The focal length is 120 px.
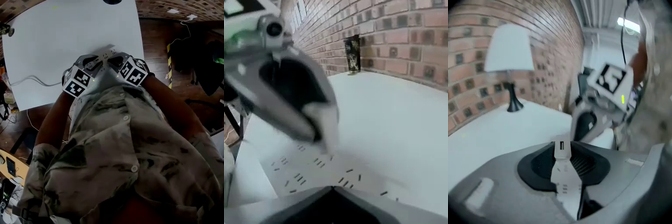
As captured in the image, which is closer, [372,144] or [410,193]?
[410,193]

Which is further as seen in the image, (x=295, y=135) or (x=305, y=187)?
(x=305, y=187)

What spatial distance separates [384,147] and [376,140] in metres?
0.020

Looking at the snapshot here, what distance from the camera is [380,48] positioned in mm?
564

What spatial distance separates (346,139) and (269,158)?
14.2 centimetres

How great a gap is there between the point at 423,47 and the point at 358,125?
401 millimetres

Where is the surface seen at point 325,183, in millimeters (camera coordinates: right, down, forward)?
(-13, 89, 135)

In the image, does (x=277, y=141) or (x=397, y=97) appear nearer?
(x=277, y=141)

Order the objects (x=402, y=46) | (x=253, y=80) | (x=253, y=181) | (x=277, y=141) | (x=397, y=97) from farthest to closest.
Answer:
1. (x=402, y=46)
2. (x=397, y=97)
3. (x=277, y=141)
4. (x=253, y=181)
5. (x=253, y=80)

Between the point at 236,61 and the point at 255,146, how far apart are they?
212 millimetres

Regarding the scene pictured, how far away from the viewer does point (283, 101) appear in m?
0.090

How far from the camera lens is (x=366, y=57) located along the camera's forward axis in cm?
68.7

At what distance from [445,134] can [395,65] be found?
450mm

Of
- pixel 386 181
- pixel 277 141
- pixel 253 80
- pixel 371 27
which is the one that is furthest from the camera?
pixel 371 27

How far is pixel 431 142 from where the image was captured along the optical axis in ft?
0.501

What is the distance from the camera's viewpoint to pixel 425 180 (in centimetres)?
10.7

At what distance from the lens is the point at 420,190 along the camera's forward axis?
9.9 cm

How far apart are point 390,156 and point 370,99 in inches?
7.96

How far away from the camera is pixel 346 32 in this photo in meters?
0.782

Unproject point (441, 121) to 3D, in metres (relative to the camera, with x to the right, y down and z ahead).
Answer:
(0.197, 0.011, 0.187)

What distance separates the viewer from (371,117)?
24.9 cm

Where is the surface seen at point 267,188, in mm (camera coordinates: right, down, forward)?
(-95, 103, 132)

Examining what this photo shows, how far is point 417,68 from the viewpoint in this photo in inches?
16.64
